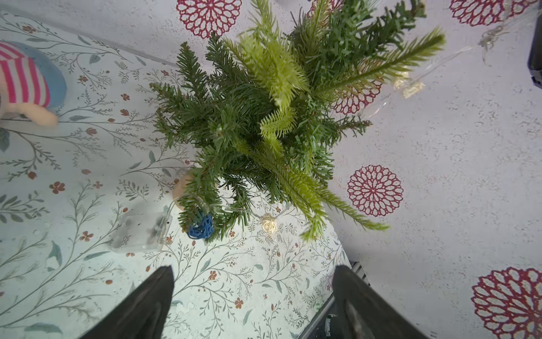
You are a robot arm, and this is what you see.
Query: If the only one of the lit cream ball at (268, 223) and the blue ball at (201, 228) left unmoved is the one nearest the lens, is the blue ball at (201, 228) left unmoved?
Result: Yes
Query: First claim: the lit cream ball at (268, 223) is nearer the camera than the blue ball at (201, 228). Second claim: the blue ball at (201, 228) is nearer the camera than the lit cream ball at (268, 223). Which is false, the second claim or the first claim?
Result: The first claim
